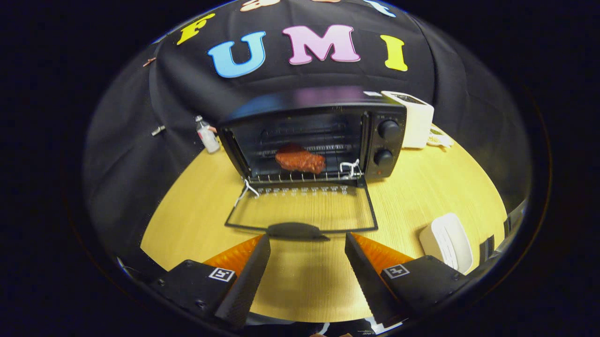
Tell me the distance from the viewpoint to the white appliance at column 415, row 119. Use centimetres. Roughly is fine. Approx. 30 centimetres
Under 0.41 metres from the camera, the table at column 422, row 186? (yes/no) Yes
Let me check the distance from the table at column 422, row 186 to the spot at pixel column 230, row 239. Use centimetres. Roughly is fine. Approx. 42 centimetres
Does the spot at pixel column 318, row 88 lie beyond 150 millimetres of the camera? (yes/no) Yes
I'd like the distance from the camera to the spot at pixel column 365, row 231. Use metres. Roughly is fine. Approx. 0.22 metres
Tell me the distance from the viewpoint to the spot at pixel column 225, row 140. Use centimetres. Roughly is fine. Approx. 25 centimetres
